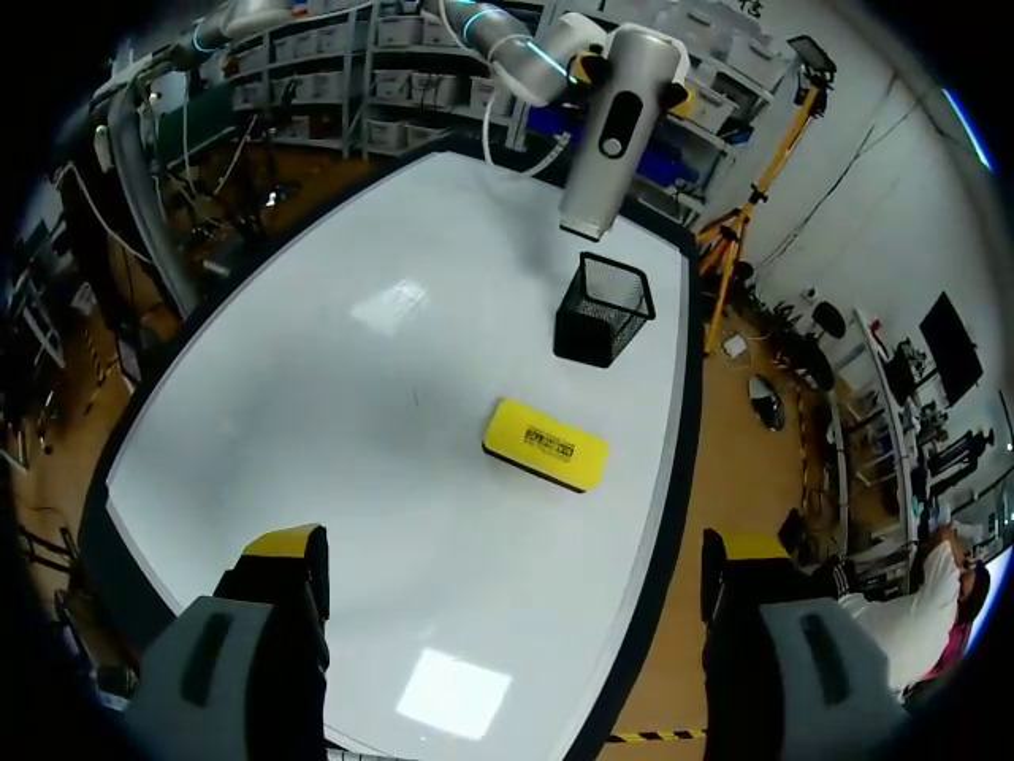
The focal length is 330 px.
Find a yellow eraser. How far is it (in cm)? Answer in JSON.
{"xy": [547, 447], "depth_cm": 29.0}
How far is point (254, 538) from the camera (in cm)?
20.7
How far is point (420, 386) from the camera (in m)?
0.319
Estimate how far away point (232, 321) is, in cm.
29.9
